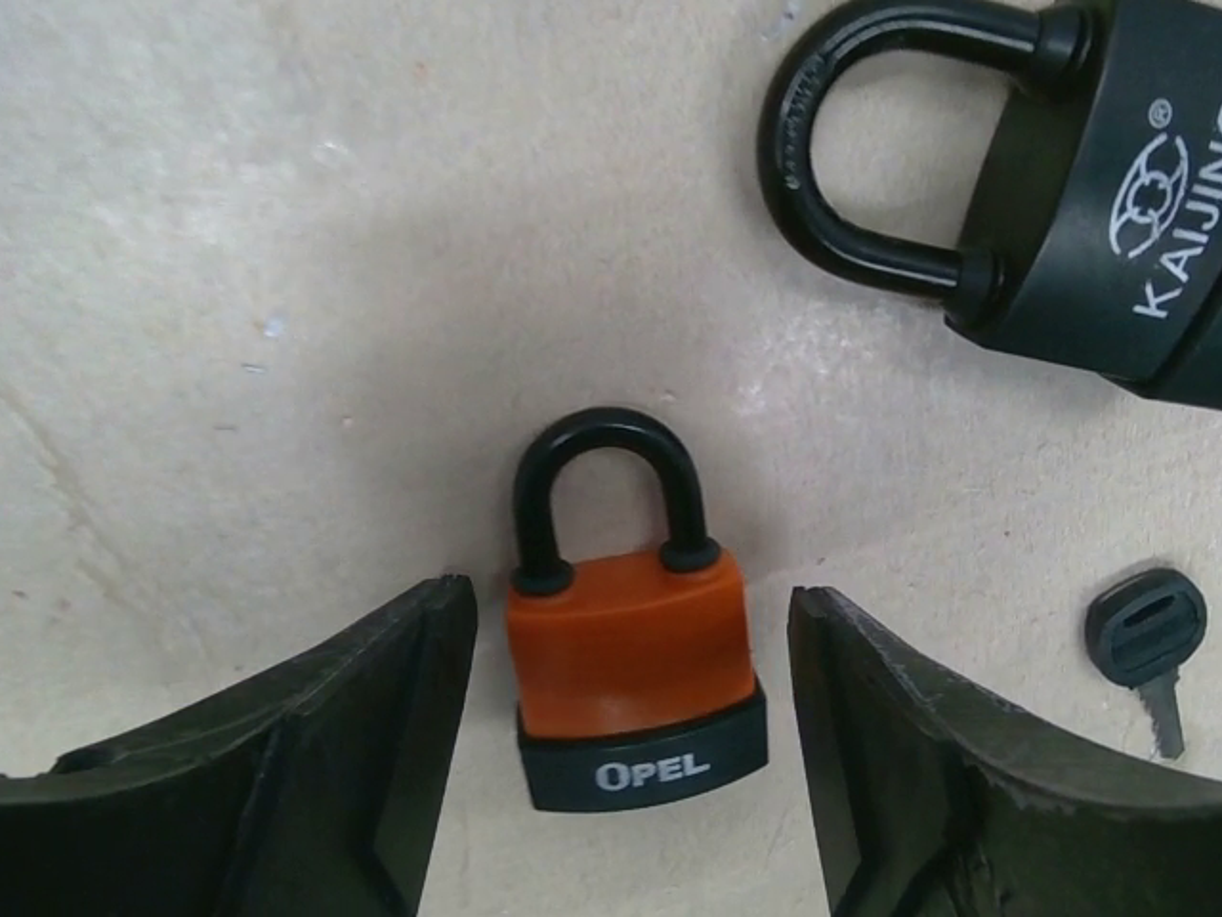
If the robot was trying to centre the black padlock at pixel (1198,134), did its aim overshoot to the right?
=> no
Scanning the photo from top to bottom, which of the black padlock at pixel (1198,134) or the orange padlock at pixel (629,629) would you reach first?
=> the black padlock
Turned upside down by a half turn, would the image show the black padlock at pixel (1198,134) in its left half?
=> yes
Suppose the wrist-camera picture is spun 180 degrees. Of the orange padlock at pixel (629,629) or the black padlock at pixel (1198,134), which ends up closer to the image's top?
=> the orange padlock
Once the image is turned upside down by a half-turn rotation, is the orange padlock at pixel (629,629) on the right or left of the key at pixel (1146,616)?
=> right
